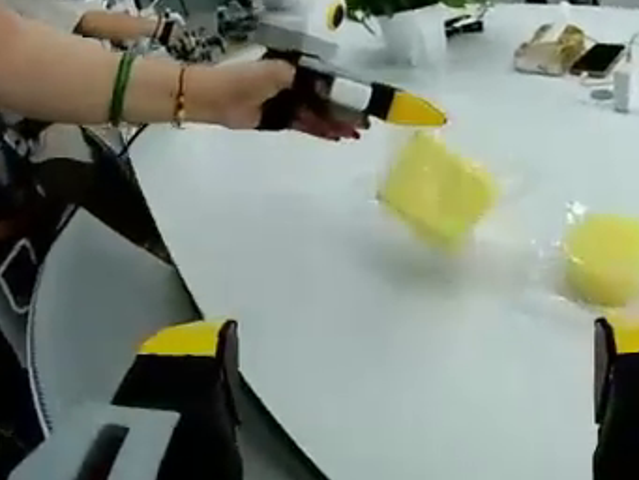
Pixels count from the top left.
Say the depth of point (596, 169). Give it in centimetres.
36.1 centimetres
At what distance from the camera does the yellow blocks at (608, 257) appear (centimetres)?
24.5 centimetres
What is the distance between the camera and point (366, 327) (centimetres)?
35.0 centimetres
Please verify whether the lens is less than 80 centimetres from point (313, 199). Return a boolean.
true
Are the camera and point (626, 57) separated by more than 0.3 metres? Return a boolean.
true
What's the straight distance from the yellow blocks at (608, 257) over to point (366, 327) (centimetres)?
21.3 centimetres
